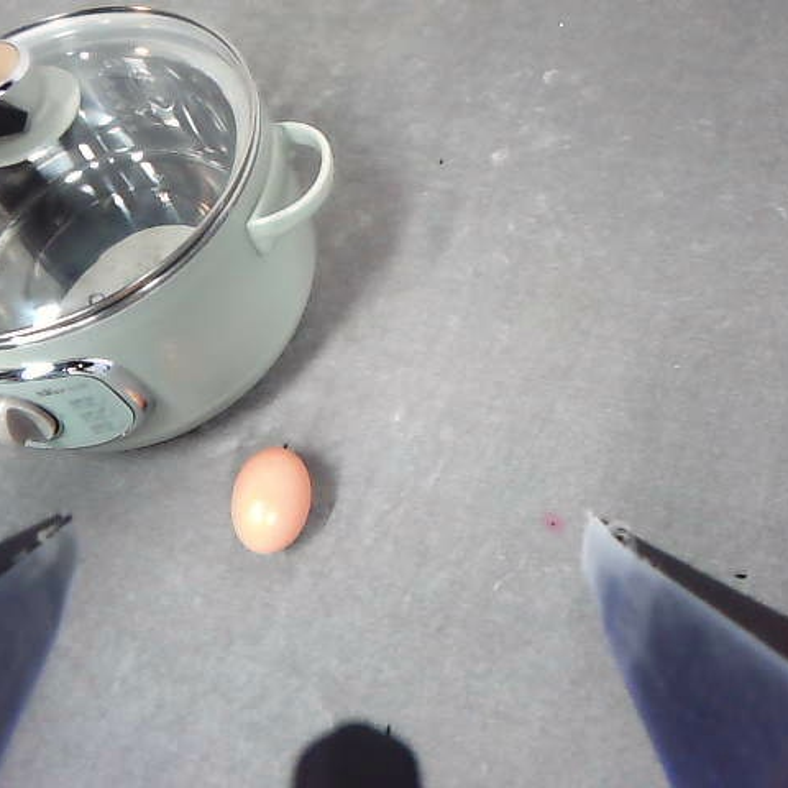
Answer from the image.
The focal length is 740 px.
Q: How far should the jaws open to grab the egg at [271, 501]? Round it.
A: The true width of the egg at [271, 501] is 4 centimeters.
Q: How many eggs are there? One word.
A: One
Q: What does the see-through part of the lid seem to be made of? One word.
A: Glass
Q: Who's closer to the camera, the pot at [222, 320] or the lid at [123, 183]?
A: Of the pot at [222, 320] and the lid at [123, 183], the lower depth value goes to the pot.
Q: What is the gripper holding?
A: Nothing
